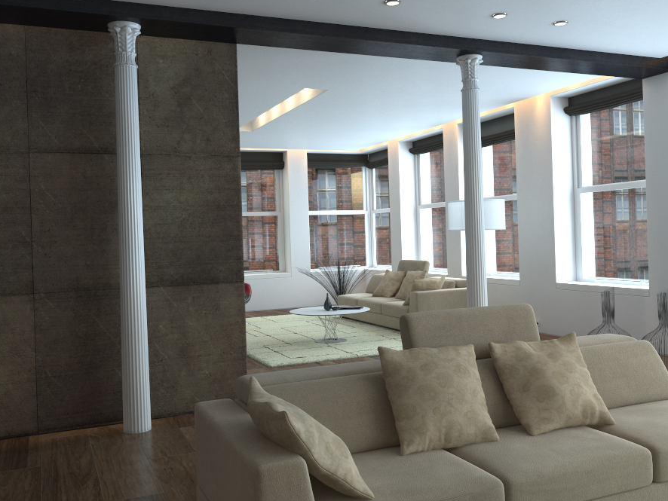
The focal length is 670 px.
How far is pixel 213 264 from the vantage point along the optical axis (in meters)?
5.25

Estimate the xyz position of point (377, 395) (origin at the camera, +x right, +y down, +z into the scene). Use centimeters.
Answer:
(20, 66, 306)

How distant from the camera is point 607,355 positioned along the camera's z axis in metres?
3.65

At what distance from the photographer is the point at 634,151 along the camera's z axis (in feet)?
25.0

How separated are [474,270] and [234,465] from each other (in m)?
3.84

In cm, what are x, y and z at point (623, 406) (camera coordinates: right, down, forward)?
(154, 83, 357)

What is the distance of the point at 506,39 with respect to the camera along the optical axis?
5758 millimetres

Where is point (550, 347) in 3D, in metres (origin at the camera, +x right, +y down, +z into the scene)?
(1.10, 0.49, 3.41)

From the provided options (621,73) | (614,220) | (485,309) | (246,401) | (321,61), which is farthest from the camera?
(614,220)

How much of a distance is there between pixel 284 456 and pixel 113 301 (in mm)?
3036

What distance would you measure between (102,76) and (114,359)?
210 cm

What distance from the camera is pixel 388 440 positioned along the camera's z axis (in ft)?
9.81

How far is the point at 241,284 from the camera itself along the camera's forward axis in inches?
210

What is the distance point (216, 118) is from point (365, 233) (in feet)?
28.2

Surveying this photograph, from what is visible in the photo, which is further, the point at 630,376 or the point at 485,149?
the point at 485,149

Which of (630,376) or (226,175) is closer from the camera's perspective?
(630,376)

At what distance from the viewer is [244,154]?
495 inches

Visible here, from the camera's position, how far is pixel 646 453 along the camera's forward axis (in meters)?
2.91

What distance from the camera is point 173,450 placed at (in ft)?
14.2

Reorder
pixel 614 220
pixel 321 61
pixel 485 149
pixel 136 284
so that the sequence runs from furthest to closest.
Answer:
1. pixel 485 149
2. pixel 614 220
3. pixel 321 61
4. pixel 136 284

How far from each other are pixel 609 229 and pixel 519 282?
1.46 m

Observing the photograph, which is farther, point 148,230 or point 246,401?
point 148,230

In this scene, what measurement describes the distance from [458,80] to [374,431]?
16.9ft
